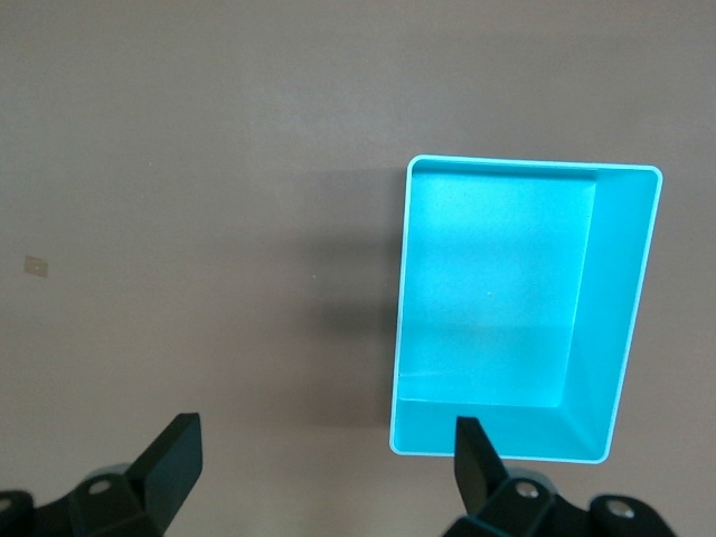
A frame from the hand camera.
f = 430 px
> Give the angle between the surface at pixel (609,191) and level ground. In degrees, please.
87
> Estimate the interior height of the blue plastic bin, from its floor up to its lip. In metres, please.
0.098
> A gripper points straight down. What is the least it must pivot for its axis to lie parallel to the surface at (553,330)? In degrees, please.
90
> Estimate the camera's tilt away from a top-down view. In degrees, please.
13
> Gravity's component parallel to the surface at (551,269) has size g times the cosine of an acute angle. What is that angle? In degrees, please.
89
